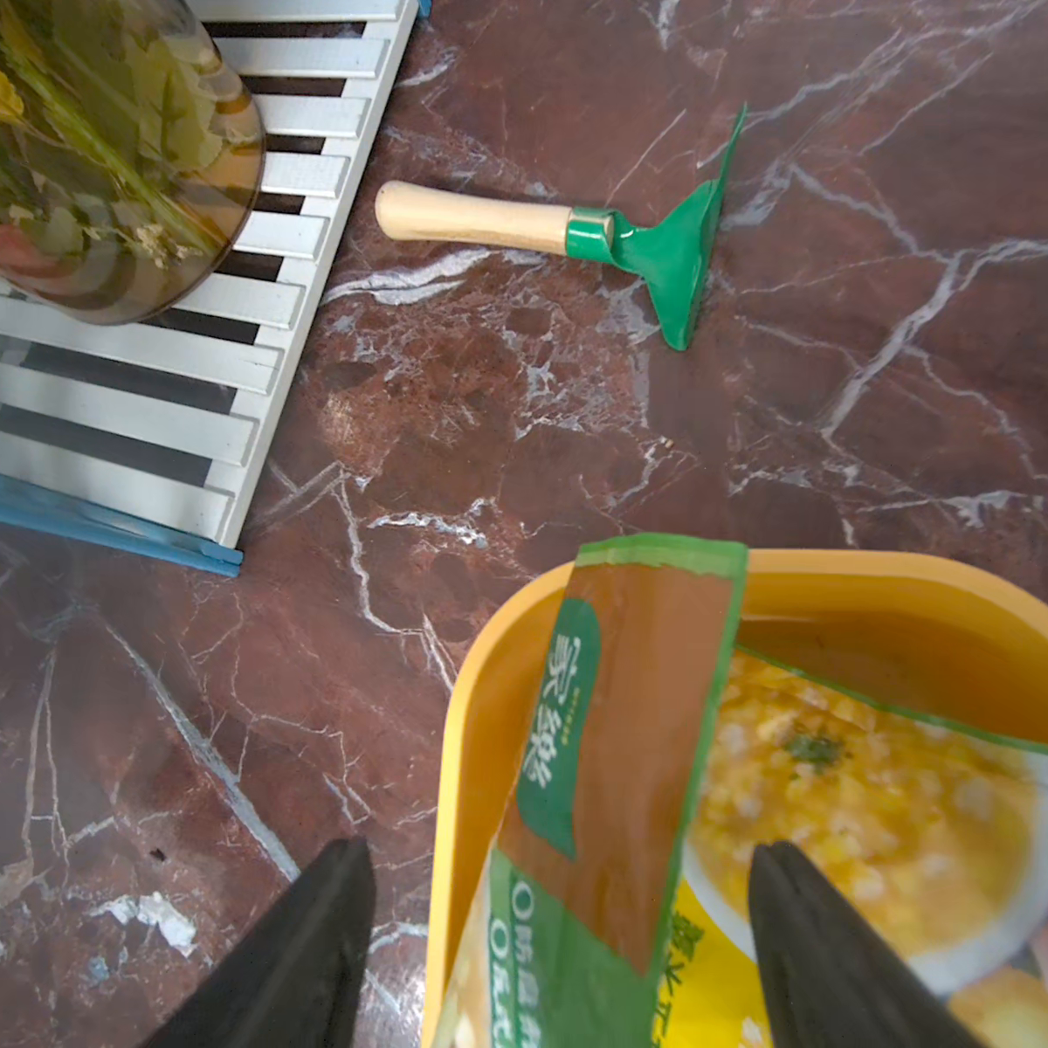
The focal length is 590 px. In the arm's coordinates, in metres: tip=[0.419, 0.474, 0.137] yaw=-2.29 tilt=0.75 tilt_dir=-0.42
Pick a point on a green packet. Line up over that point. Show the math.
Green packet: pixel (609, 727)
Spot straight below the gripper: (572, 850)
Offset right in the image ≈ 0.007 m
Offset up in the image ≈ 0.019 m
Image right, in the arm's axes = (cos(yaw), sin(yaw)) = (cos(-2.29), sin(-2.29)) = (-0.659, -0.752)
Image up, in the arm's axes = (-sin(yaw), cos(yaw)) = (0.752, -0.659)
Move = offset right · image right + offset up · image up = 0.007 · (-0.659, -0.752) + 0.019 · (0.752, -0.659) = (0.010, -0.018) m
Target = tip + move = (0.419, 0.474) + (0.010, -0.018) = (0.429, 0.456) m
Distance to move = √(0.010² + (-0.018)²) = 0.021 m
Lined up before the move (within 0.02 m)? 0.021 ≥ 0.02, so no
